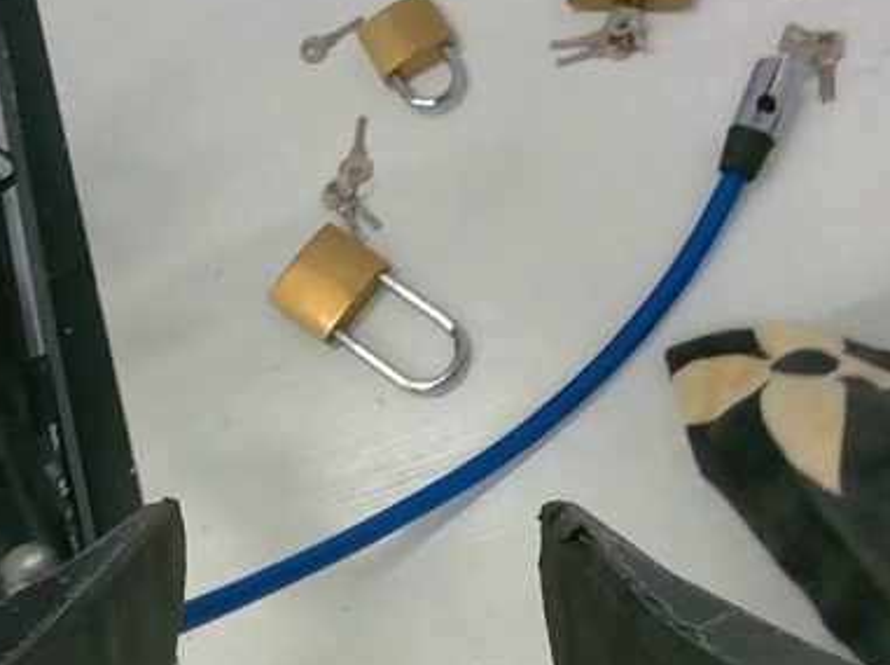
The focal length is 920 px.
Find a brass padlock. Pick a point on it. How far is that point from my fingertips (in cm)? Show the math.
Where the fingertips would meet: at (362, 519), depth ≈ 14.9 cm
Brass padlock: at (335, 274), depth ≈ 50.2 cm
Forward = object depth - fingertip depth = 50.2 - 14.9 = 35.3 cm
Right of the fingertips ≈ -1.9 cm
Down from the fingertips ≈ -9.5 cm
Distance = sqrt(forward^2 + right^2 + down^2) = sqrt(35.3^2 + (-1.9)^2 + (-9.5)^2) = 36.6 cm
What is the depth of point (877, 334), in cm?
43.5
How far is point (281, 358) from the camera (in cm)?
51.7
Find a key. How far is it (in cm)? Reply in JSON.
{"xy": [314, 50], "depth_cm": 56.3}
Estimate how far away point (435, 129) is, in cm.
52.7
